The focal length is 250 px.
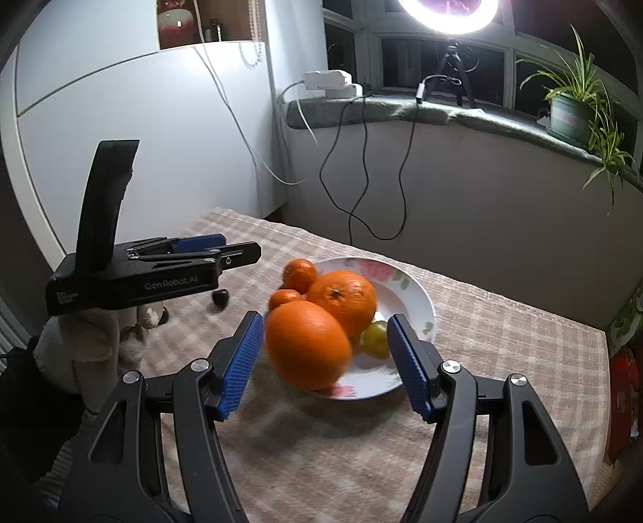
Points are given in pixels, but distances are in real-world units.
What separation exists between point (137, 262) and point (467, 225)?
1.999 feet

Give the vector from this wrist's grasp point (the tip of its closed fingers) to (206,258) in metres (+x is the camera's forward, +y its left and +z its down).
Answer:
(0.016, 0.075, -0.034)

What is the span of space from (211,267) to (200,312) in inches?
7.99

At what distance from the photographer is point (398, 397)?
0.20m

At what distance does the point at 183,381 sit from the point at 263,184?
0.68 metres

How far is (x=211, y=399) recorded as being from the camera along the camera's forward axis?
63 mm

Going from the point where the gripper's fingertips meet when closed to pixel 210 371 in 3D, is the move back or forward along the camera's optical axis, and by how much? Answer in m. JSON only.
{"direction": "back", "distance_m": 0.058}

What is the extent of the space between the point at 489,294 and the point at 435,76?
0.51 metres

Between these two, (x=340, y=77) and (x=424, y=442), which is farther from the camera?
(x=340, y=77)

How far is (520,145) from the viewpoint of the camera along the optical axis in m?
0.34

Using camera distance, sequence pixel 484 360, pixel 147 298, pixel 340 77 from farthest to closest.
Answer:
pixel 340 77
pixel 484 360
pixel 147 298

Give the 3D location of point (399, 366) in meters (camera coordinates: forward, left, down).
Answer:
(0.095, -0.033, 0.048)

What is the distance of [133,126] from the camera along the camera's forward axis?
315 mm

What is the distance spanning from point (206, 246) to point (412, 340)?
0.21 metres

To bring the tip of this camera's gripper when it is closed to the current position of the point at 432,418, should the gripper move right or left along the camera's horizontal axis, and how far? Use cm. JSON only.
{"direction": "right", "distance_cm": 3.3}

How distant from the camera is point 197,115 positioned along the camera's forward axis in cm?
42.9

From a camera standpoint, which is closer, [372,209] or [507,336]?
[507,336]

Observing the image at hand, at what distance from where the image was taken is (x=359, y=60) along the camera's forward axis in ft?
3.13

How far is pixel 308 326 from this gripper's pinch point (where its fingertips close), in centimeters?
4.9

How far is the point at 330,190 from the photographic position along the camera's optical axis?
660mm

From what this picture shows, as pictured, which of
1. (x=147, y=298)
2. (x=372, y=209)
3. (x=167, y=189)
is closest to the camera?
(x=147, y=298)

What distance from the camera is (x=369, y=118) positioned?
487mm

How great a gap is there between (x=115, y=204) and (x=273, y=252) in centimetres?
28.7

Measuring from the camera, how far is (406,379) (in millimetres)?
85

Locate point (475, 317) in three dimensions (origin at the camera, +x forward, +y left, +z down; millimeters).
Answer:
(257, -188, 78)

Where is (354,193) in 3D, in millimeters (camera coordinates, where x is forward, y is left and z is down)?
(625, -81, -156)

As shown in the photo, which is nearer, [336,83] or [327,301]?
[327,301]
